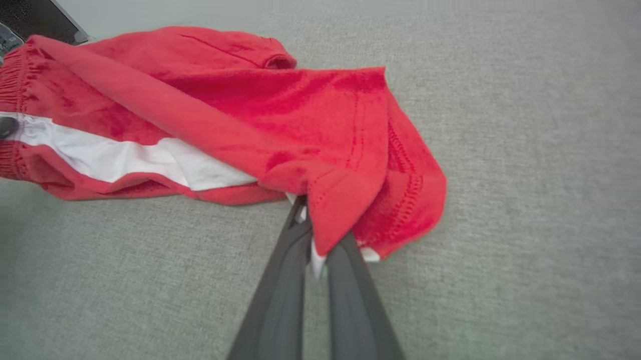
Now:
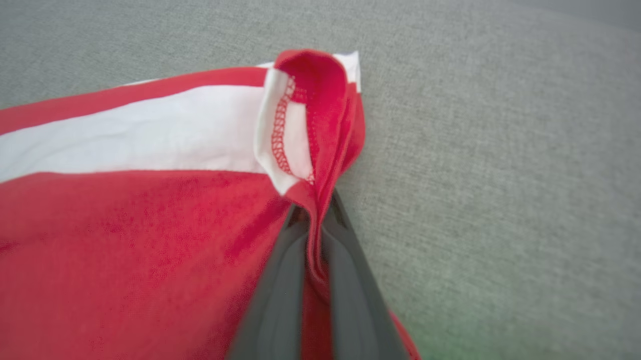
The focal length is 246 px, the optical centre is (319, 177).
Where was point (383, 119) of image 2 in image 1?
[366, 16]
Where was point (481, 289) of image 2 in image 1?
[423, 43]
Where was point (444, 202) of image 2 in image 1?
[400, 28]
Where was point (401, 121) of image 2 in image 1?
[374, 15]
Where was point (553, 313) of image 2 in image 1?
[459, 41]
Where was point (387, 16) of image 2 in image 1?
out of view
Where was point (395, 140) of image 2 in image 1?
[374, 19]
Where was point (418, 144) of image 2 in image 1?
[384, 18]
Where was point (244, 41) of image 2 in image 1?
[292, 15]
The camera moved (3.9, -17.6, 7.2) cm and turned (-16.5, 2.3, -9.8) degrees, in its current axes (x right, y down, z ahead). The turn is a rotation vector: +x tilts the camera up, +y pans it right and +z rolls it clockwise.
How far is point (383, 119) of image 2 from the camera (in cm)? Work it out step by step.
Match in image 1: (366, 16)
Lens distortion: small
Corrected for the turn = (366, 16) rotated by (16.5, -2.3, 9.8) degrees = (409, -96)
Disparity in y = -96 - 119 = -215 px
Pixels from centre = -96 - 177 = -273 px
Depth = (focal length * move down - pixels from centre * move ahead) / disparity = (246 * (-17.6) - (-273) * 7.2) / (-215) = (-4329.6 - (-1965.6)) / (-215) = -2364 / (-215) = 11.0 cm
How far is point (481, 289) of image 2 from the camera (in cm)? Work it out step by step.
Match in image 1: (423, 43)
Lens distortion: small
Corrected for the turn = (423, 43) rotated by (16.5, -2.3, 9.8) degrees = (465, -39)
Disparity in y = -39 - 289 = -328 px
Pixels from centre = -39 - 177 = -216 px
Depth = (focal length * move down - pixels from centre * move ahead) / disparity = (246 * (-17.6) - (-216) * 7.2) / (-328) = (-4329.6 - (-1555.2)) / (-328) = -2774.4 / (-328) = 8.5 cm
